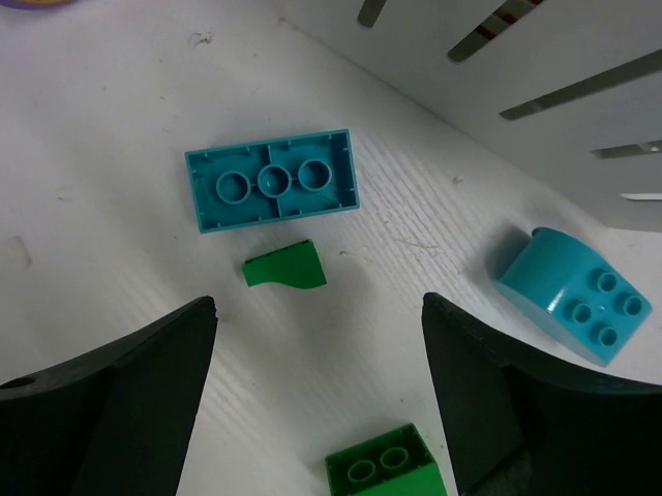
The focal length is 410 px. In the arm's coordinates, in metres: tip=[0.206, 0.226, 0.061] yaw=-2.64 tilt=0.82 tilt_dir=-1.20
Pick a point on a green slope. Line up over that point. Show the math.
Green slope: at (286, 269)
Going straight down, the gripper lands at: (312, 292)
Gap right in the image ≈ -0.011 m
Gap up in the image ≈ 0.009 m
Image right, in the arm's axes = (cos(yaw), sin(yaw)) = (cos(-2.64), sin(-2.64)) = (-0.877, -0.481)
Image up, in the arm's axes = (-sin(yaw), cos(yaw)) = (0.481, -0.877)
Move = gap right * image right + gap up * image up = -0.011 * (-0.877, -0.481) + 0.009 * (0.481, -0.877) = (0.014, -0.003) m
Goal = tip + move = (0.206, 0.226) + (0.014, -0.003) = (0.220, 0.223) m
Length of the move = sqrt(0.014^2 + (-0.003)^2) = 0.014 m
Lined up before moving (within 0.02 m)? 0.014 < 0.02, so yes
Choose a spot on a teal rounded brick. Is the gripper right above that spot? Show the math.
Teal rounded brick: at (574, 295)
Going straight down, the gripper lands at: (312, 292)
Gap right in the image ≈ 0.104 m
Gap up in the image ≈ -0.001 m
Image right, in the arm's axes = (cos(yaw), sin(yaw)) = (cos(-2.64), sin(-2.64)) = (-0.877, -0.481)
Image up, in the arm's axes = (-sin(yaw), cos(yaw)) = (0.481, -0.877)
Move = gap right * image right + gap up * image up = 0.104 * (-0.877, -0.481) + (-0.001) * (0.481, -0.877) = (-0.092, -0.049) m
Goal = tip + move = (0.206, 0.226) + (-0.092, -0.049) = (0.114, 0.177) m
Length of the move = sqrt((-0.092)^2 + (-0.049)^2) = 0.104 m
Lined up (within 0.02 m)? 0.104 >= 0.02, so no
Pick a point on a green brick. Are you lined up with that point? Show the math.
Green brick: at (385, 470)
Going straight down, the gripper lands at: (312, 292)
Gap right in the image ≈ 0.032 m
Gap up in the image ≈ -0.084 m
Image right, in the arm's axes = (cos(yaw), sin(yaw)) = (cos(-2.64), sin(-2.64)) = (-0.877, -0.481)
Image up, in the arm's axes = (-sin(yaw), cos(yaw)) = (0.481, -0.877)
Move = gap right * image right + gap up * image up = 0.032 * (-0.877, -0.481) + (-0.084) * (0.481, -0.877) = (-0.068, 0.058) m
Goal = tip + move = (0.206, 0.226) + (-0.068, 0.058) = (0.138, 0.284) m
Length of the move = sqrt((-0.068)^2 + 0.058^2) = 0.089 m
Lined up (within 0.02 m)? 0.089 >= 0.02, so no
